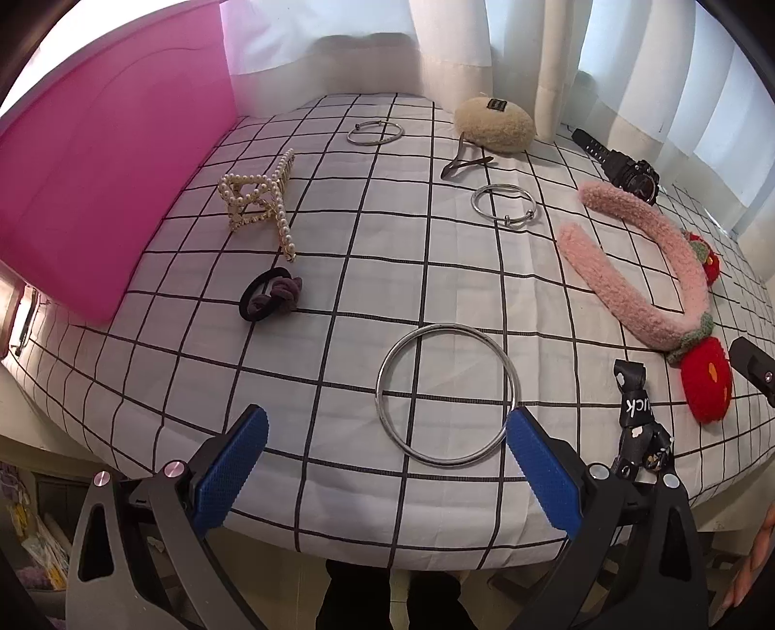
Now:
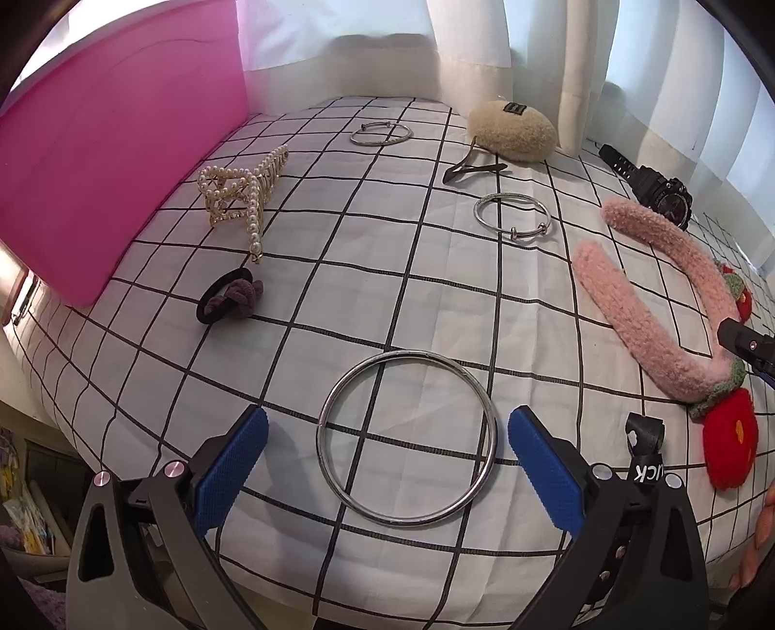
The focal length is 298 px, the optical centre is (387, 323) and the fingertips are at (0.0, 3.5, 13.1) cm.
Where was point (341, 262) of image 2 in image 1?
[368, 255]
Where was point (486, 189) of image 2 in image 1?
[477, 181]
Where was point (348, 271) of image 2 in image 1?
[376, 263]
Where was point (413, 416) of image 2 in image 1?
[451, 376]
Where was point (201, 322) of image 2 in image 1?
[246, 321]
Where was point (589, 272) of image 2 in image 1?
[572, 249]
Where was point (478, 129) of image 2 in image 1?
[465, 126]
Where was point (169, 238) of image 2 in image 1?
[185, 245]
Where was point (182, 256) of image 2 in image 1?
[206, 262]
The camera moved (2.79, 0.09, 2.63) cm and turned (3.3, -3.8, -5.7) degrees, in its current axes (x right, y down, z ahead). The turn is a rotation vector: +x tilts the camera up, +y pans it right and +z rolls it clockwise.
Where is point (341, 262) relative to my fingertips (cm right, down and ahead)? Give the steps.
In image 1: (368, 255)
Lens distortion: small
With the camera's turn undone = (368, 255) rotated by (-3.3, 3.8, 5.7) degrees = (394, 272)
Disparity in x = 394 - 341 = 53 px
Pixels from centre = 394 - 387 = 7 px
Depth = (focal length * move right - pixels from centre * move ahead) / disparity = (298 * 2.79 - 7 * 2.63) / 53 = (831.42 - 18.41) / 53 = 813.01 / 53 = 15.3 cm
Right of the camera ~ -2.5 cm
Down from the camera ~ -3.2 cm
From the fingertips = (right, down, depth) - fingertips = (-2.5, -3.2, 15.3) - (0.0, 3.5, 13.1) = (-2.5, -6.7, 2.2) cm
Would the fingertips close on that exact spot? no
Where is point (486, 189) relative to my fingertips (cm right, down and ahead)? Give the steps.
In image 1: (477, 181)
Lens distortion: too large to triangulate
Depth ~ 18.4 cm
Right of the camera ~ 6.8 cm
Down from the camera ~ -9.3 cm
From the fingertips = (right, down, depth) - fingertips = (6.8, -9.3, 18.4) - (0.0, 3.5, 13.1) = (6.8, -12.8, 5.3) cm
Would the fingertips close on that exact spot? no
